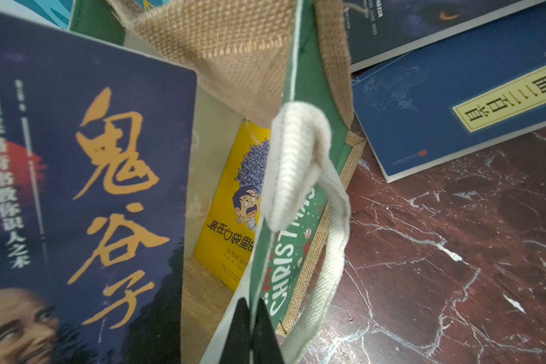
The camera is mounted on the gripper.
A caption banner slides in from one edge of the photo. From which edge, bottom or top, must it come to cover the labelled book seen at [390, 28] before the blue book seen at [466, 92]? top
Compared with the blue book seen at [466, 92], which side edge of the frame is the navy book seen at [72, 115] farther from, left or right? right
Is it correct to say that the navy book seen at [72, 115] sits nearer to the camera than the blue book seen at [466, 92]? yes
For someone behind the camera facing the same way, is the blue book seen at [466, 92] on their right-hand side? yes
Which way should the gripper drift, right or left, to steer clear of the navy book seen at [72, 115]? right
Should the operator aim the camera further right or left to frame the labelled book seen at [390, 28] in the middle? right
